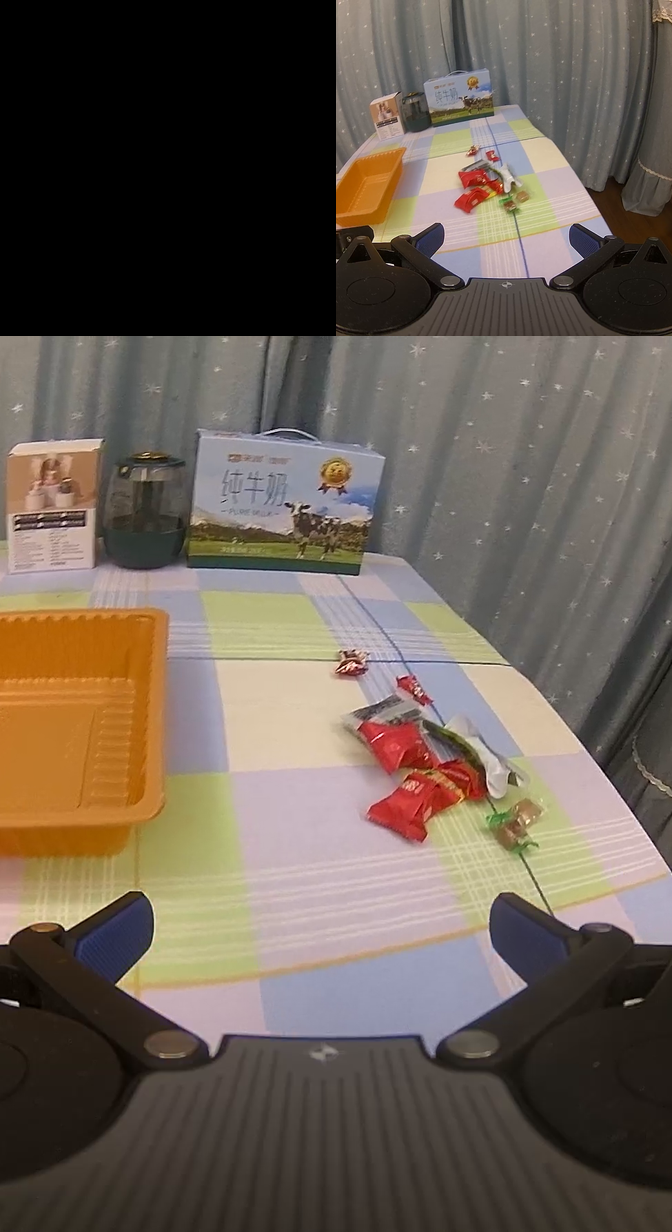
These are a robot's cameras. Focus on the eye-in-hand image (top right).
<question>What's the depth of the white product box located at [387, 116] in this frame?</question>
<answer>72.1 centimeters or so.</answer>
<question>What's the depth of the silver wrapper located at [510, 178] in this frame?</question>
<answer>42.9 centimeters or so.</answer>
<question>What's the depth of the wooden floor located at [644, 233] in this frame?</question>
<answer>107.9 centimeters or so.</answer>
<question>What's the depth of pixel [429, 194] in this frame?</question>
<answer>44.7 centimeters or so.</answer>
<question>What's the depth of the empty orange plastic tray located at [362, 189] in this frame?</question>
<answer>48.5 centimeters or so.</answer>
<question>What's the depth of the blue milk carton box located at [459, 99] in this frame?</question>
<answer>76.1 centimeters or so.</answer>
